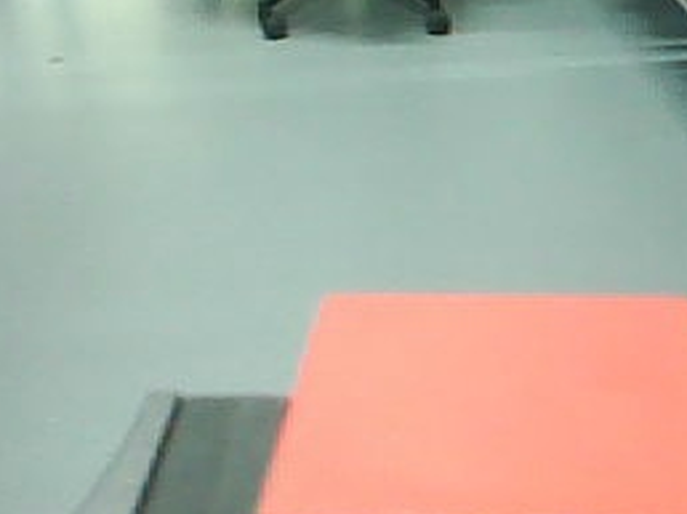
> Could you estimate how far the spot at pixel <435, 38> is from the camera in meters? Leave out the unit.
2.83
> Kindly provide the distance between the spot at pixel <467, 166> and the spot at pixel <435, 38>. Measure in meters. Leave out the unit.
0.62
> How far is the spot at pixel <517, 81> from where the picture was taken in meters? Leave out the unit.
2.61
